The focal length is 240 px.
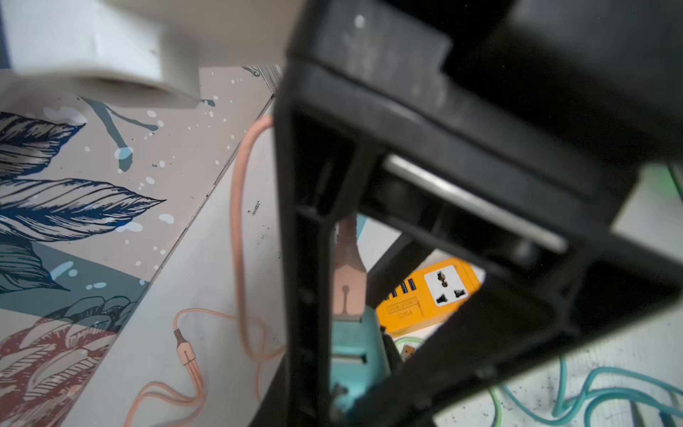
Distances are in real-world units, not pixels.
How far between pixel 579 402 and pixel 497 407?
0.06 meters

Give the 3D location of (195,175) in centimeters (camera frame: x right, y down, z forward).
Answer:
(-32.9, -7.0, 54.4)

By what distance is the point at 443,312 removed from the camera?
0.24 m

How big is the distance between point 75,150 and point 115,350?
0.998ft

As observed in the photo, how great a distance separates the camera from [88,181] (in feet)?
1.28

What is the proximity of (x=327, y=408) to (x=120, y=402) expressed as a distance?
458 millimetres

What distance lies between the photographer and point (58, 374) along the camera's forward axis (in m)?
0.37

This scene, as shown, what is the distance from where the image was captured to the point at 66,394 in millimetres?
380

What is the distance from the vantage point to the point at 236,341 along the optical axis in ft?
1.08

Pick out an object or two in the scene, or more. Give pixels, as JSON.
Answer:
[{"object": "pink plug", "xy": [349, 284]}]

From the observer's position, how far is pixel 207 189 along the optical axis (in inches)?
22.46

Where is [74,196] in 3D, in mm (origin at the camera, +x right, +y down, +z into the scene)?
(-420, -18, 378)

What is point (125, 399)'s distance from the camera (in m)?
0.34

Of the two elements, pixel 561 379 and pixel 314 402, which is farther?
pixel 561 379

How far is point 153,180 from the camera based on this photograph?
1.554ft

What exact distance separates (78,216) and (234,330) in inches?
12.32

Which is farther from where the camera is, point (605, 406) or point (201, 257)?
point (201, 257)
